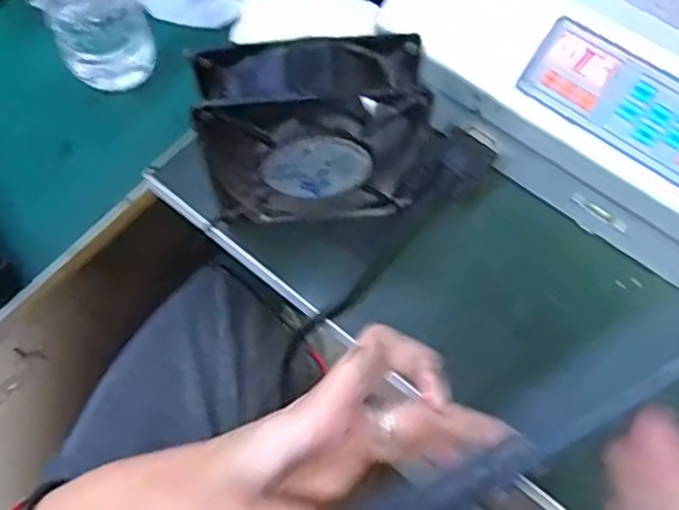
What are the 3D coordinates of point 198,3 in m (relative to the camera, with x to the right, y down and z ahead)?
(-0.114, -0.202, 0.520)

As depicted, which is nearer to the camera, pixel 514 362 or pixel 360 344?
pixel 360 344

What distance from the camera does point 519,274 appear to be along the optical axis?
1.397ft

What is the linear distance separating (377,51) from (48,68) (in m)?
0.30

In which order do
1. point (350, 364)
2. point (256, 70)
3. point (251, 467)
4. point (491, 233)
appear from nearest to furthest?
point (251, 467), point (350, 364), point (256, 70), point (491, 233)

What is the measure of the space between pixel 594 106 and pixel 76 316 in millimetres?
1083

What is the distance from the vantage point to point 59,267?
0.42 m

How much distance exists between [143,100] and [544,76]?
0.32 metres

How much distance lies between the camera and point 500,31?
0.35m

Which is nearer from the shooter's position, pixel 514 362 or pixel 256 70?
pixel 256 70

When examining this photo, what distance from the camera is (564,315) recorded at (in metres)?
0.42

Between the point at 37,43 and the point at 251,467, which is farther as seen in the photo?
the point at 37,43

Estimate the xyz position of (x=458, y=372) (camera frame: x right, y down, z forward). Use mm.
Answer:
(81, 80, 441)

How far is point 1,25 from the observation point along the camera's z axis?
1.646ft

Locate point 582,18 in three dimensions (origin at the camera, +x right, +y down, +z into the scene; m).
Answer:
(0.127, -0.124, 0.338)

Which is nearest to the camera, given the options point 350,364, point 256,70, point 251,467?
point 251,467

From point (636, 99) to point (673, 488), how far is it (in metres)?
0.19

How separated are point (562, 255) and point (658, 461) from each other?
19.7 centimetres

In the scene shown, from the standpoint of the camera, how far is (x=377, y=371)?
0.808ft

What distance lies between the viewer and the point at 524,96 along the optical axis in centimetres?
35.3

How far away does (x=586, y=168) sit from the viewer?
1.216 ft

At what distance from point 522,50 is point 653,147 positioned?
85 mm

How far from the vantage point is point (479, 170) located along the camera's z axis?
40.9cm
